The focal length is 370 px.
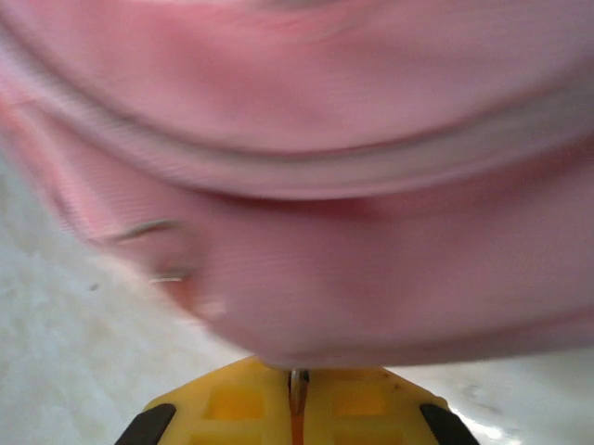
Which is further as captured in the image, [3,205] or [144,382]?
[3,205]

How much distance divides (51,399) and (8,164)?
0.134 m

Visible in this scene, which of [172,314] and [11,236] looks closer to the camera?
[172,314]

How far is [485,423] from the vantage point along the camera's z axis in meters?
0.121

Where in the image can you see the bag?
(325, 185)

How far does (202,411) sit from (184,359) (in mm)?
113

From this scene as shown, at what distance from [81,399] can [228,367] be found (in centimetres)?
16.4

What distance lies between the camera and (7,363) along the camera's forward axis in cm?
21.2

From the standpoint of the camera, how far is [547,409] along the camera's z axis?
4.51 inches

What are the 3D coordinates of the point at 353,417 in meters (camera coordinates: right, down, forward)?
(0.009, 0.031, 0.060)

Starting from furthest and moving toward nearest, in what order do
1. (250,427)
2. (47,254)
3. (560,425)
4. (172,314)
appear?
(47,254), (172,314), (560,425), (250,427)

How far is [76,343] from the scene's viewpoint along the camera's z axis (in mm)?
191

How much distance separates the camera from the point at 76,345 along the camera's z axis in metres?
0.191

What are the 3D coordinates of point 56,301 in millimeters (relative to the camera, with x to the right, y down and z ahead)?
(-130, 41, 195)

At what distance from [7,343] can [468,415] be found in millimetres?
244

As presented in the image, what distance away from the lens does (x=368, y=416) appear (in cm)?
6.0

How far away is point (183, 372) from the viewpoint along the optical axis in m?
0.166

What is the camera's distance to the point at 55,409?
0.199 m
